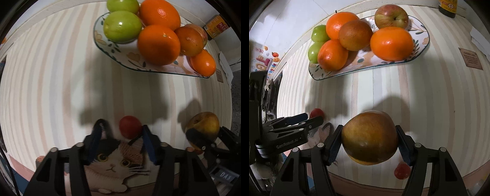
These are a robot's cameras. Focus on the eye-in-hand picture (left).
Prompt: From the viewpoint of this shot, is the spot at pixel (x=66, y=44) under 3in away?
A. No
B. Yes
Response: A

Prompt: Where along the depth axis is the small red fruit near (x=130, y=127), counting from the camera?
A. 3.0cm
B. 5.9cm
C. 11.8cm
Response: C

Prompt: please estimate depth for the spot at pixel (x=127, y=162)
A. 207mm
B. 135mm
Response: B

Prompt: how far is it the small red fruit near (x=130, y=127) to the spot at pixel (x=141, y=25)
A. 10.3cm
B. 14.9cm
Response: B

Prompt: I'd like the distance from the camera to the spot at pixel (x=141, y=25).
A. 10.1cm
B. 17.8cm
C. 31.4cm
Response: A

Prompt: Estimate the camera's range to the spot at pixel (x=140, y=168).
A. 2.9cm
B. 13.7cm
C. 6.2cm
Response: B

